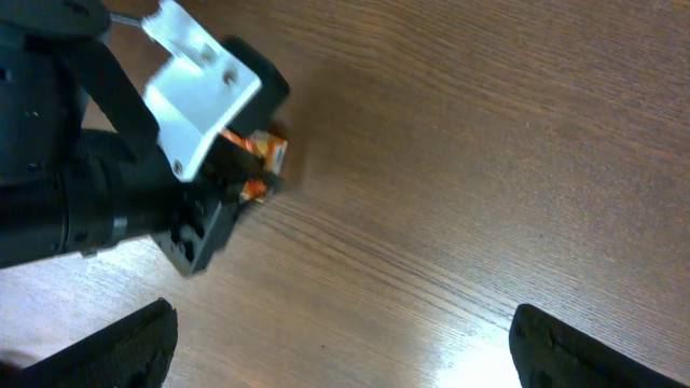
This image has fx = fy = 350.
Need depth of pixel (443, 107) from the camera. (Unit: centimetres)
Pixel (443, 107) sits about 27.6 cm away.

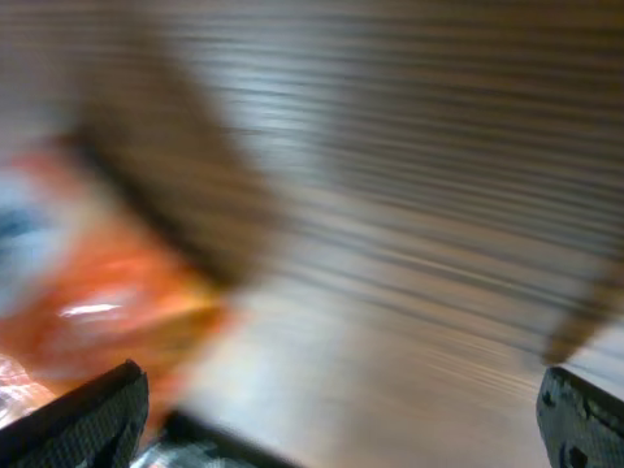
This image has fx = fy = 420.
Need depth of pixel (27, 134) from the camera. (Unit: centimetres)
Pixel (27, 134) sits about 13.0 cm away.

